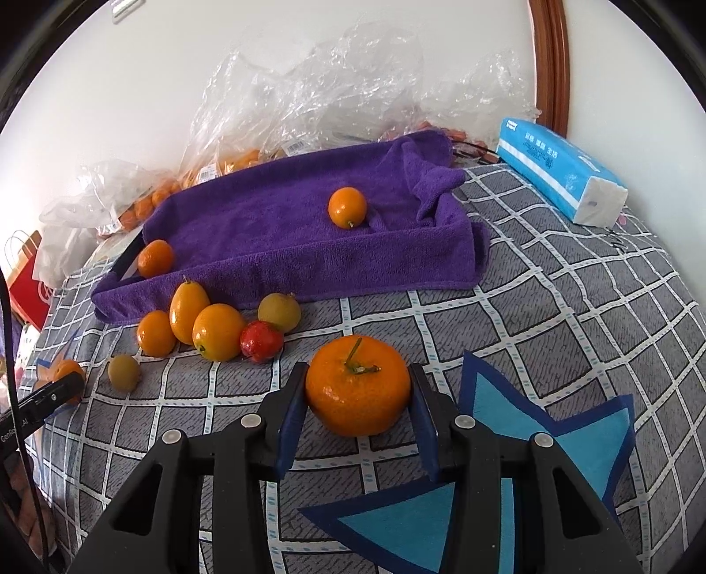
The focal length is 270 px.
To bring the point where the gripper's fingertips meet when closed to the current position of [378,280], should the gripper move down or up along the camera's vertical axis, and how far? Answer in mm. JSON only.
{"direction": "up", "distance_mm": 49}

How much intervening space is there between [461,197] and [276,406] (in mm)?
242

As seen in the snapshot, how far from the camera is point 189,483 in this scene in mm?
52

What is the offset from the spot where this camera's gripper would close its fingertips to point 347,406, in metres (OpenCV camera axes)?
(-0.005, 0.001, -0.037)

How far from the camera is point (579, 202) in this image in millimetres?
170

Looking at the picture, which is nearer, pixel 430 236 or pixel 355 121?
pixel 430 236

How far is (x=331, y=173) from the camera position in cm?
29.8

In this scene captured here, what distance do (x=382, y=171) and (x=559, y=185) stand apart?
0.192m

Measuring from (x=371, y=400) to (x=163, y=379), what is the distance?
14.4cm

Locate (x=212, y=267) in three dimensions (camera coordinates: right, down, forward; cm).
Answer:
(-9.3, -2.2, 15.6)

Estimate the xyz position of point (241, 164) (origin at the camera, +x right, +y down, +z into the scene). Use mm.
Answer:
(-176, -205, 344)

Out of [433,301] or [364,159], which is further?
[364,159]

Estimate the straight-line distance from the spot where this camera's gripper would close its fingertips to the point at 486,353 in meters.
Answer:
0.066

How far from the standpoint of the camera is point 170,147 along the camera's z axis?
14.95 inches

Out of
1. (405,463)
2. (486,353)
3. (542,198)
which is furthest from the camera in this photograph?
(542,198)

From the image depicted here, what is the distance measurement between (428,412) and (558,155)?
0.261m

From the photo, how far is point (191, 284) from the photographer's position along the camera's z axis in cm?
15.1

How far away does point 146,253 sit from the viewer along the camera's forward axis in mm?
199

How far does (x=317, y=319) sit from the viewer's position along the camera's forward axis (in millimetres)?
165

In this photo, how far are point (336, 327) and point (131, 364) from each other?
0.495 ft

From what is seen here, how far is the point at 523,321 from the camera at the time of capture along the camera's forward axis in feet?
0.437

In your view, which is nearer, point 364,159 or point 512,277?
point 512,277

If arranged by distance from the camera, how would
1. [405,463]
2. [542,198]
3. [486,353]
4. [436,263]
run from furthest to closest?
1. [542,198]
2. [436,263]
3. [486,353]
4. [405,463]

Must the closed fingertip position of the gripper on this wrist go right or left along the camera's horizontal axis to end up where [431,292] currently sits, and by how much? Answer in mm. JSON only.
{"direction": "right", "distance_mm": 44}

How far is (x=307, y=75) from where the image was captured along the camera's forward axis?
0.863 ft

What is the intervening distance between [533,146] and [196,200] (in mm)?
412

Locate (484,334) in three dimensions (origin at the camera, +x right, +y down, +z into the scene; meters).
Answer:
(0.069, 0.018, 0.137)
